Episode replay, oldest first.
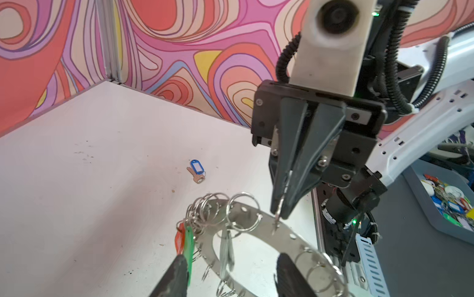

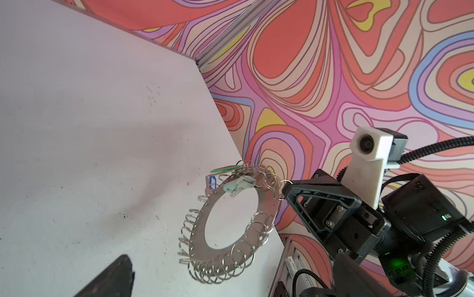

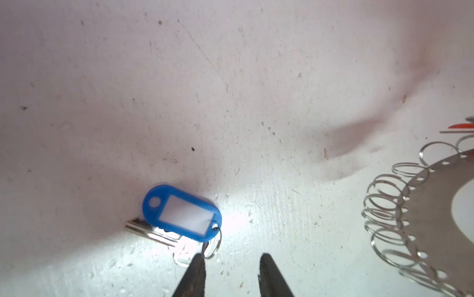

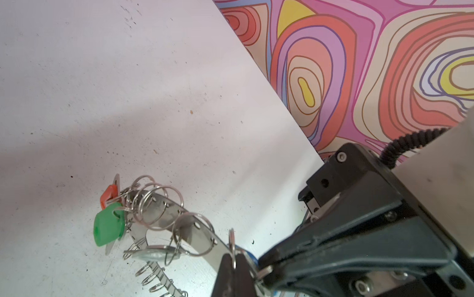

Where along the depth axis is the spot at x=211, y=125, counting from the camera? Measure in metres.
0.416
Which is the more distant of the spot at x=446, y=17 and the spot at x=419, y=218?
spot at x=446, y=17
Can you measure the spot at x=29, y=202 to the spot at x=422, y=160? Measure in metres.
0.340
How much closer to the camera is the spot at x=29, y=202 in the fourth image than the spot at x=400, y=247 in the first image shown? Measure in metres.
0.265
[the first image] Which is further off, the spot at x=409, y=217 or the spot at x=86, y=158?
spot at x=409, y=217
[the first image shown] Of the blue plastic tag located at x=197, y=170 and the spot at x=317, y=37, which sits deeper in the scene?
blue plastic tag located at x=197, y=170
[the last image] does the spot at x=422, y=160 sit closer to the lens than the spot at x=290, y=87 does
yes
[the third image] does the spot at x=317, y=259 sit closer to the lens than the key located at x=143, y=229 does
no
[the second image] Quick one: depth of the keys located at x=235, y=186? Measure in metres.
0.267
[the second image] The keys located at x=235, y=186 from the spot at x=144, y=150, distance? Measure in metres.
0.220
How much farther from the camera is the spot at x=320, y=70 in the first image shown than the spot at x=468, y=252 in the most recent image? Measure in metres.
0.056
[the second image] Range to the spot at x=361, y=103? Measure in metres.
0.640
